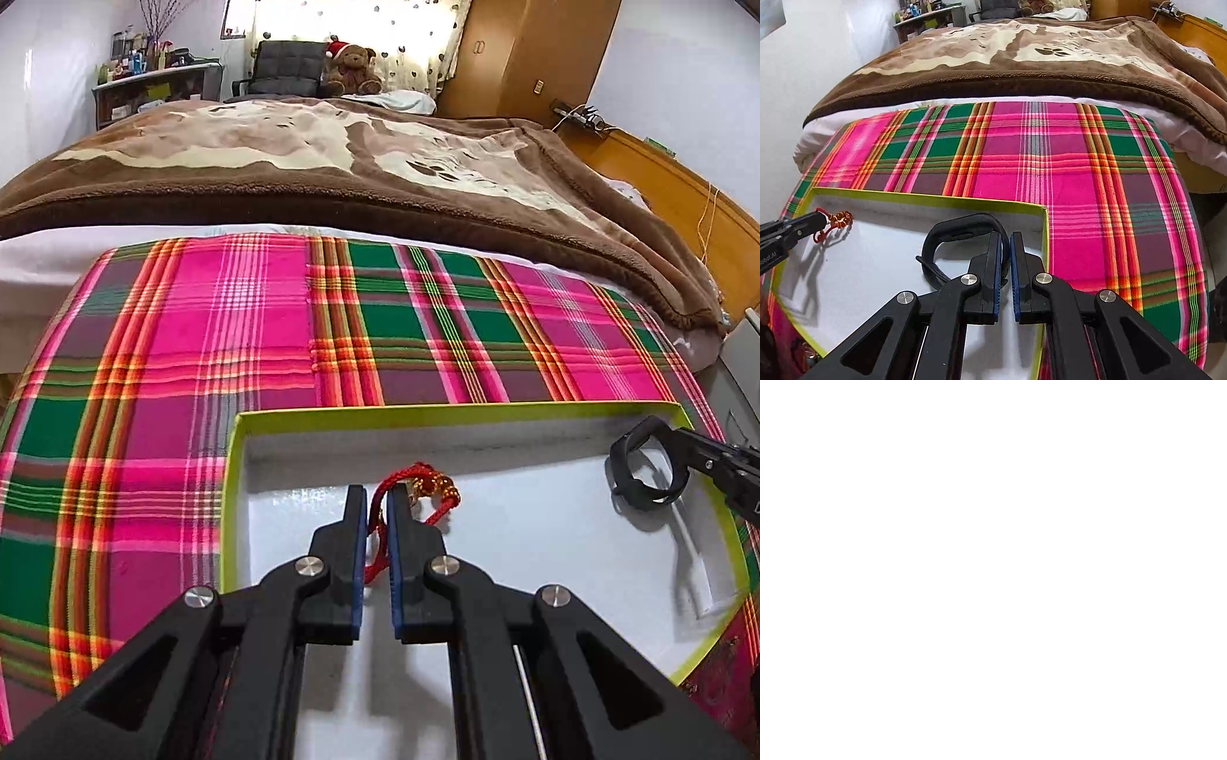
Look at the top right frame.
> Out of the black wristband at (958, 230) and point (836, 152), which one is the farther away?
It would be point (836, 152).
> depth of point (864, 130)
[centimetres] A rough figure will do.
The depth is 30 centimetres.
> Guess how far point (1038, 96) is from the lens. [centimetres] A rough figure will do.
It's roughly 35 centimetres from the lens.
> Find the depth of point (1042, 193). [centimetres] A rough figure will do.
It's roughly 17 centimetres from the lens.
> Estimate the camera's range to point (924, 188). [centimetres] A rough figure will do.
20 centimetres.
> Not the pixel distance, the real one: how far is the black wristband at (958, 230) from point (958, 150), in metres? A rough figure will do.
Estimated: 0.11 metres.
